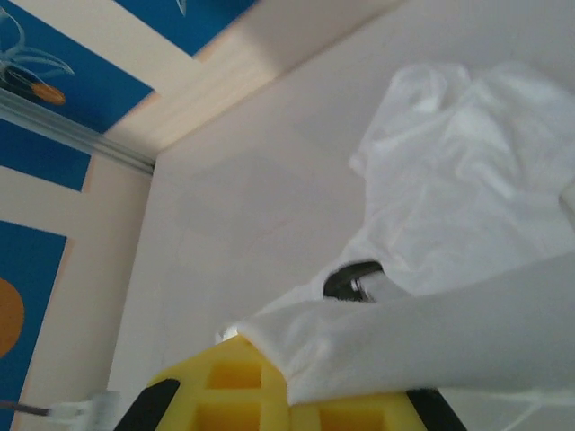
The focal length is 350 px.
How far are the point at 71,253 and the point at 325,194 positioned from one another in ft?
1.98

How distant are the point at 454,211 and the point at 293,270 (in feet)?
0.68

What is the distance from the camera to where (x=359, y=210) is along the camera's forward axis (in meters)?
0.42

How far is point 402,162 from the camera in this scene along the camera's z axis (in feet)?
1.31

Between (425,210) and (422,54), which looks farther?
(422,54)

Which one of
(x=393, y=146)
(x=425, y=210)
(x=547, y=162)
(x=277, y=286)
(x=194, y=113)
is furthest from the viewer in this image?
(x=194, y=113)

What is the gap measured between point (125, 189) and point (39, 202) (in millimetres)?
188

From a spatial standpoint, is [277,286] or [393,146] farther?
[277,286]

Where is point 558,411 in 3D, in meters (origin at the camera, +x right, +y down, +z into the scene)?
(0.187, 0.135, 0.241)

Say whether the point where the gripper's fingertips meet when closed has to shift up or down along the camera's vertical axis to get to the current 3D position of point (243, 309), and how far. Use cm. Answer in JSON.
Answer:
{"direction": "down", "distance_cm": 9.9}

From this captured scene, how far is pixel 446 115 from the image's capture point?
0.38 m

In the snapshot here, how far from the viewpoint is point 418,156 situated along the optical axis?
15.23 inches

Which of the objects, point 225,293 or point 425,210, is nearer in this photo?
point 425,210

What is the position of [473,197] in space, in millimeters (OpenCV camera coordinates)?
(178, -17, 333)

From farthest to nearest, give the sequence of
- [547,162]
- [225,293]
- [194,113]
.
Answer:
1. [194,113]
2. [225,293]
3. [547,162]

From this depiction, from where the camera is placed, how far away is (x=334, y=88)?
0.51 metres

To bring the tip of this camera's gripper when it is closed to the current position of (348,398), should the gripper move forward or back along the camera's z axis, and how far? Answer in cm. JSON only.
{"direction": "back", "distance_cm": 3.4}

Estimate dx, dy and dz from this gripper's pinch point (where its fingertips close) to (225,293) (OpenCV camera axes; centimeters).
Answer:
(-9.2, 8.4, 44.3)

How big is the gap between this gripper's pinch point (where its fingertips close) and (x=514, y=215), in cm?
29.0

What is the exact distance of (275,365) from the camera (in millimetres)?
69

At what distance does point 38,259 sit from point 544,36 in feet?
2.88

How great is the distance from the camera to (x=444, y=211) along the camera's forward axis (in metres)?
0.35

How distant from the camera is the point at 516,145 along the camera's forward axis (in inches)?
12.64

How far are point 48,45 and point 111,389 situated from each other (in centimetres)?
63.3

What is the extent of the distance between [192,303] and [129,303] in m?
0.24

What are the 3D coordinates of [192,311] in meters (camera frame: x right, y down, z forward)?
(-0.153, 0.157, 0.580)

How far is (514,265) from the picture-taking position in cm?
29.2
